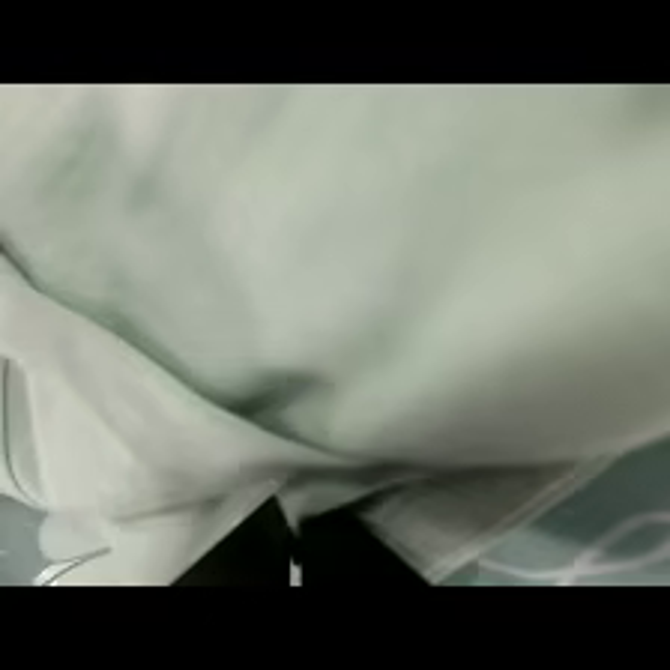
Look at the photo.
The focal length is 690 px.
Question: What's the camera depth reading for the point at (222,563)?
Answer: about 14.0 cm

